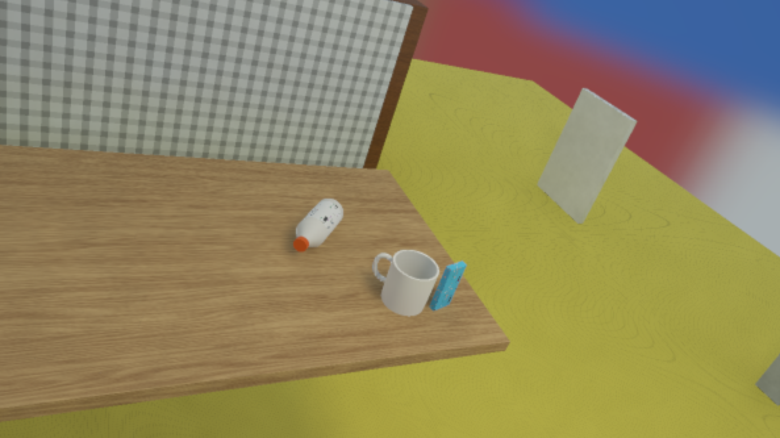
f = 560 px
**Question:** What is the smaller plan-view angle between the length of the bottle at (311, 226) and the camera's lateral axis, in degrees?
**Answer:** 73 deg.

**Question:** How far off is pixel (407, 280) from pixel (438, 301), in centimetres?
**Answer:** 11 centimetres.

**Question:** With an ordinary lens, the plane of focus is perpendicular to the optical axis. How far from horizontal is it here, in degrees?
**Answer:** 59 deg.

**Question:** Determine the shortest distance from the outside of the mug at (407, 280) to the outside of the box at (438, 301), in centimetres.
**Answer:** 1 centimetre.

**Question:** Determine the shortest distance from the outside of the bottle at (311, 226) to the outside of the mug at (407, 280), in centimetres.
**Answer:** 12 centimetres.

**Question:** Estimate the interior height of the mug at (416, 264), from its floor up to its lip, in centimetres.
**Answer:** 9 centimetres.

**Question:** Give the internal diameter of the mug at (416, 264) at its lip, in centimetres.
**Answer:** 9 centimetres.

